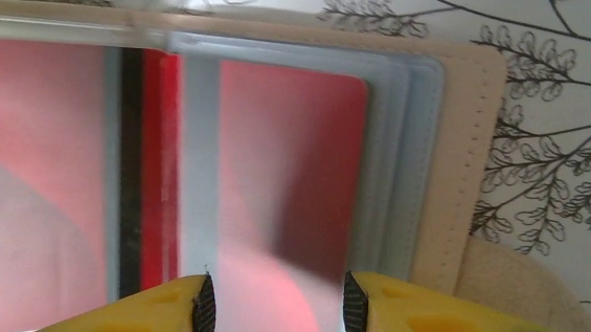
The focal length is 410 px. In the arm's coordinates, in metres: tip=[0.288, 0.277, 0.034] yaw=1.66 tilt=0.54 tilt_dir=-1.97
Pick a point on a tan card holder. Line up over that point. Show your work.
Tan card holder: at (466, 147)
Where the gripper would land: (298, 271)
Error right in the picture ≈ 0.035 m
Error up in the picture ≈ 0.033 m
Picture right, in the arm's axes = (cos(yaw), sin(yaw)) = (cos(1.66), sin(1.66)) = (-0.089, 0.996)
Picture up, in the arm's axes = (-sin(yaw), cos(yaw)) = (-0.996, -0.089)
Move = error right × picture right + error up × picture up = 0.035 × (-0.089, 0.996) + 0.033 × (-0.996, -0.089) = (-0.036, 0.032) m
Target = tip + move = (0.288, 0.277) + (-0.036, 0.032) = (0.252, 0.309) m
Distance to move = √((-0.036)² + 0.032²) = 0.048 m
Lined up to begin with (within 0.02 m)? 0.048 ≥ 0.02, so no
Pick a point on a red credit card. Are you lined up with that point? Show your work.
Red credit card: at (293, 157)
Where the gripper would land: (298, 271)
Error right in the picture ≈ -0.001 m
Error up in the picture ≈ 0.029 m
Picture right, in the arm's axes = (cos(yaw), sin(yaw)) = (cos(1.66), sin(1.66)) = (-0.089, 0.996)
Picture up, in the arm's axes = (-sin(yaw), cos(yaw)) = (-0.996, -0.089)
Move = error right × picture right + error up × picture up = -0.001 × (-0.089, 0.996) + 0.029 × (-0.996, -0.089) = (-0.029, -0.004) m
Target = tip + move = (0.288, 0.277) + (-0.029, -0.004) = (0.259, 0.273) m
Distance to move = √((-0.029)² + (-0.004)²) = 0.029 m
Lined up (within 0.02 m)? 0.029 ≥ 0.02, so no
